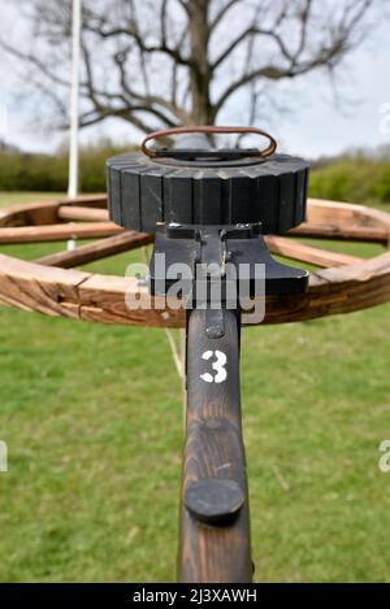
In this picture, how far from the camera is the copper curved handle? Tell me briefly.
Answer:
Approximately 1010 millimetres.
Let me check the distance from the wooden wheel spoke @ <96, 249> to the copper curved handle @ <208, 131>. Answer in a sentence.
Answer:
The distance is about 287 millimetres.
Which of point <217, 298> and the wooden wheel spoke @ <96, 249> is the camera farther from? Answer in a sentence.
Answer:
I'd go with the wooden wheel spoke @ <96, 249>.
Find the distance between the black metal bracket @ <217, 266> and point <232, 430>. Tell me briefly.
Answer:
Approximately 187 millimetres.
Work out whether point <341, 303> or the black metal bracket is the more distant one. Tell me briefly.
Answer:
Looks like point <341, 303>.
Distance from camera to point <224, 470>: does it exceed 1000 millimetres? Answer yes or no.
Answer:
No.
